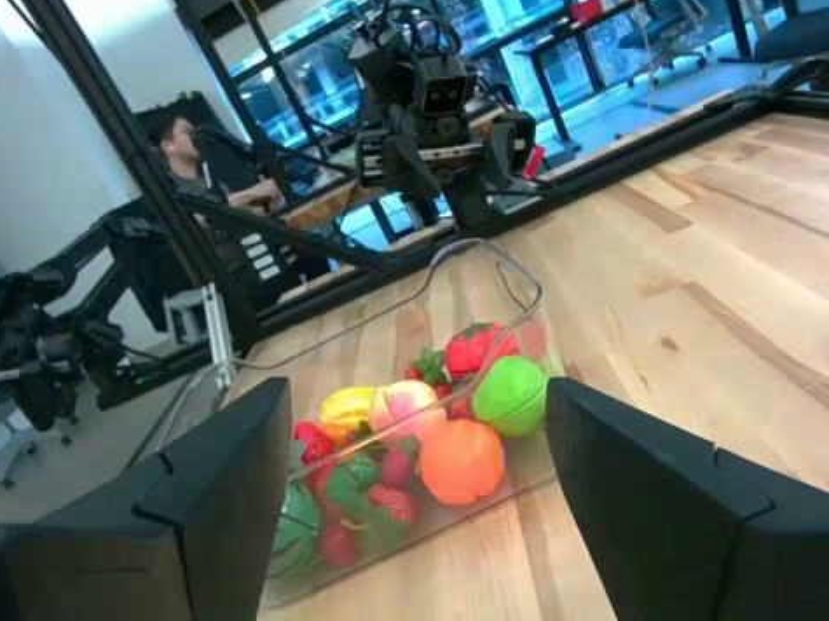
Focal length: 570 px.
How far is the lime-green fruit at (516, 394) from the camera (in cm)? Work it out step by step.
Real size ~ 4.2 cm
Opposite edges: (494, 428), (537, 364)
Apparent size = sqrt((537 - 494)**2 + (428 - 364)**2) = 77 px
Distance from the camera = focal length * real size / apparent size = 570 * 4.2 / 77 = 31.1 cm
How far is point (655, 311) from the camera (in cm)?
42.8
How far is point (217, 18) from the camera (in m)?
3.112
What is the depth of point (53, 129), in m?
3.658
